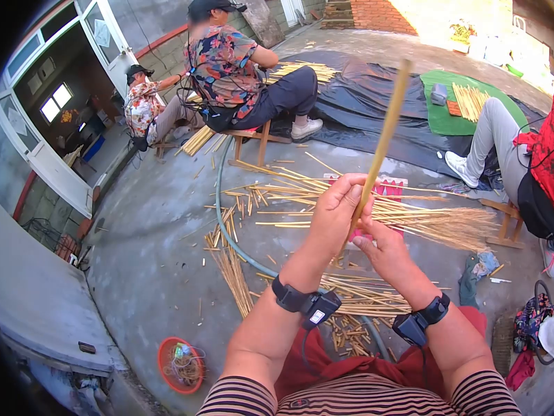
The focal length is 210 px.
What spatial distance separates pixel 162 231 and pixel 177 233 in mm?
162

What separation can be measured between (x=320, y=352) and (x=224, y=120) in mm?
998

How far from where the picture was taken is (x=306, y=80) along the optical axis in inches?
36.33

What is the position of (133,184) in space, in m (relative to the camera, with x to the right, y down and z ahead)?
(-1.356, -0.213, 1.662)

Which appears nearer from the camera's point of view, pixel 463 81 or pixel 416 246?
pixel 416 246

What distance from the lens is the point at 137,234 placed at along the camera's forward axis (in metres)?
1.318

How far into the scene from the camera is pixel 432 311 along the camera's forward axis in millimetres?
227

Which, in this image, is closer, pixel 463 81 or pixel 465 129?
pixel 465 129

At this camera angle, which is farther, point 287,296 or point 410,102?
point 410,102

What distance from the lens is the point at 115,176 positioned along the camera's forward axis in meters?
1.892

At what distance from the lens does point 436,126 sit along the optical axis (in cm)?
92.2

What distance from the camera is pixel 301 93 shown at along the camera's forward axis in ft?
3.155

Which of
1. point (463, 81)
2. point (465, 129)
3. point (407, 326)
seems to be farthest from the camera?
point (463, 81)

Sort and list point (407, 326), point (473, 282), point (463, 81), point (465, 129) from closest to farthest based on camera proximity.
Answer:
point (407, 326)
point (473, 282)
point (465, 129)
point (463, 81)

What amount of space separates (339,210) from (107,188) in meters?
2.566

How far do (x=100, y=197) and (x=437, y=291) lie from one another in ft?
9.145

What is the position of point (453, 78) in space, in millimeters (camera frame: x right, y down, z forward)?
(1303, -1000, 961)

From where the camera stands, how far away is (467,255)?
2.101 feet

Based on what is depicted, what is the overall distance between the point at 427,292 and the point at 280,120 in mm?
1502

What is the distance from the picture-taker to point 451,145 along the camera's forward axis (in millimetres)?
886

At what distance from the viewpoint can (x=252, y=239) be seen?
100.5 cm

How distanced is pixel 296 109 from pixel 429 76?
42.80 inches

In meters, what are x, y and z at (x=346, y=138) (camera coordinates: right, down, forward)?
(0.413, -0.420, 1.187)
